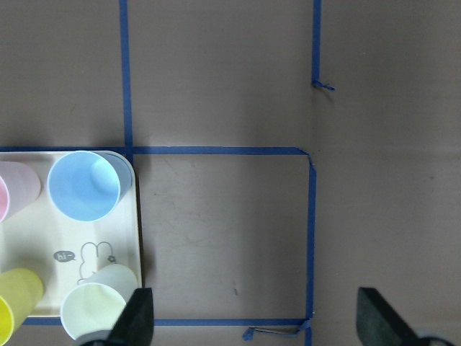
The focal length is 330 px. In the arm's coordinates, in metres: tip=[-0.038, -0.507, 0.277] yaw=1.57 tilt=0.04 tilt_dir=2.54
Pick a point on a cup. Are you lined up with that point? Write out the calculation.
Cup: at (88, 182)
Going straight down, the gripper lands at: (238, 201)
Gap right in the image ≈ -0.191 m
Gap up in the image ≈ 0.031 m
Image right, in the arm's axes = (cos(yaw), sin(yaw)) = (cos(1.57), sin(1.57)) = (0.001, 1.000)
Image up, in the arm's axes = (-sin(yaw), cos(yaw)) = (-1.000, 0.001)
Move = gap right × image right + gap up × image up = -0.191 × (0.001, 1.000) + 0.031 × (-1.000, 0.001) = (-0.031, -0.191) m
New position = tip + move = (-0.038, -0.507) + (-0.031, -0.191) = (-0.069, -0.698) m
Length of the move = √((-0.031)² + (-0.191)²) = 0.193 m
Lined up (within 0.02 m)? 0.193 ≥ 0.02, so no
